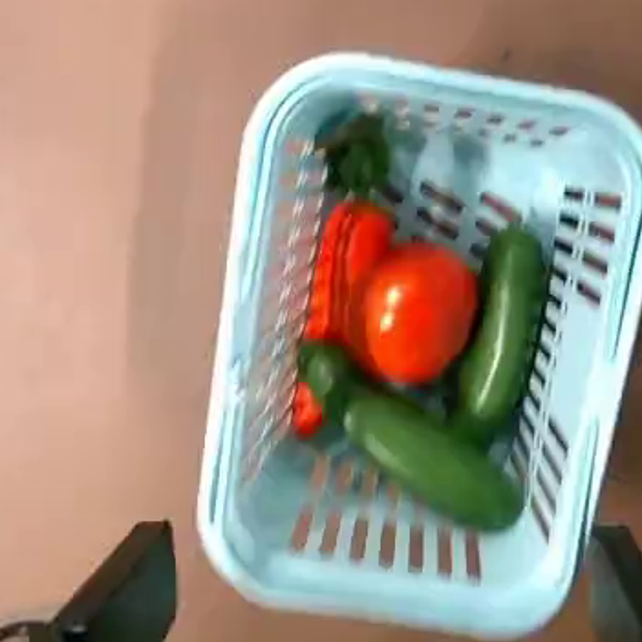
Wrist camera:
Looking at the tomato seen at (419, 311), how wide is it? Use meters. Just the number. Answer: 0.072
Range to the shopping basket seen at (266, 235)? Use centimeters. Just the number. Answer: 34.5
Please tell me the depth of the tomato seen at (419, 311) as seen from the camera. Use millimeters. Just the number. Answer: 423
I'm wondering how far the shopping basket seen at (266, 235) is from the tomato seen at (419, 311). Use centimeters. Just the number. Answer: 11.5
